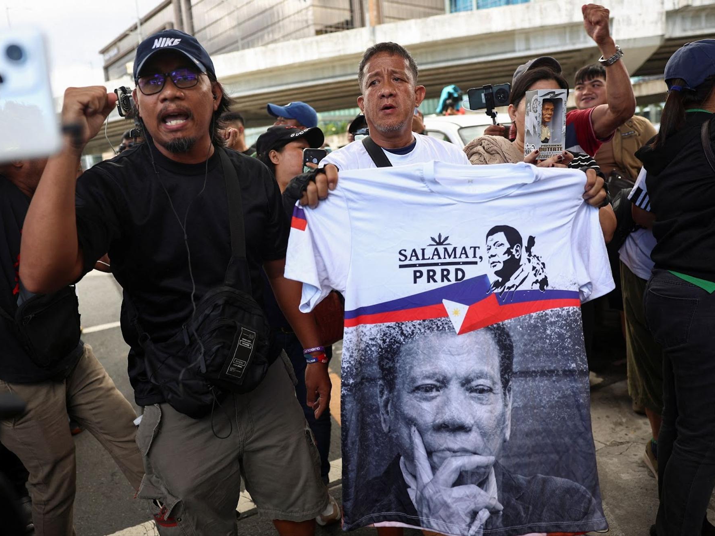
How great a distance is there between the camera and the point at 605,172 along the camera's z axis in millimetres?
4156

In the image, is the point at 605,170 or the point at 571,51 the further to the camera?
the point at 571,51

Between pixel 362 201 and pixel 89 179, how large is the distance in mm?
924

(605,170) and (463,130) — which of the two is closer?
(605,170)

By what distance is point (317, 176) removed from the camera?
2.17m

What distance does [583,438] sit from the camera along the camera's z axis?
217cm

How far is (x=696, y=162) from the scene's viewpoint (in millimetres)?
2445

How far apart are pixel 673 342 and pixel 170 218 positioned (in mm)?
2092

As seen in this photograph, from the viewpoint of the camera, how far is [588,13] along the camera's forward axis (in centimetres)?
281

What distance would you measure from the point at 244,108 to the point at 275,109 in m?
29.7

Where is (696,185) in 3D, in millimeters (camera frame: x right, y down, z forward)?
(1381, -337, 2449)

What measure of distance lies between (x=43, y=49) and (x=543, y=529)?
6.97 ft

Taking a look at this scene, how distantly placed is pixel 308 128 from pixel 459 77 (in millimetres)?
26671

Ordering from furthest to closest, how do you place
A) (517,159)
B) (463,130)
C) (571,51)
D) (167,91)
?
(571,51), (463,130), (517,159), (167,91)

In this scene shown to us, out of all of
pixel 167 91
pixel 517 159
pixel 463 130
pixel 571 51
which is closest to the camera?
pixel 167 91

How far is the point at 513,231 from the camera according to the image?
220 centimetres

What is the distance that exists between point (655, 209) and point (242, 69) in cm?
2723

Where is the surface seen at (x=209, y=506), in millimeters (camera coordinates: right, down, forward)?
(-521, 838, 2090)

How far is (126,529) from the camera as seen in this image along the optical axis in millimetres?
3204

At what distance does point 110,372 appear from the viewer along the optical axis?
18.7 ft

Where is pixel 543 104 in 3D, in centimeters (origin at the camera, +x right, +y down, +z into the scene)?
(76, -66, 243)

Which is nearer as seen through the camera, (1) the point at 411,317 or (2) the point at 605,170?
(1) the point at 411,317

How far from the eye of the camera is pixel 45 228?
165cm
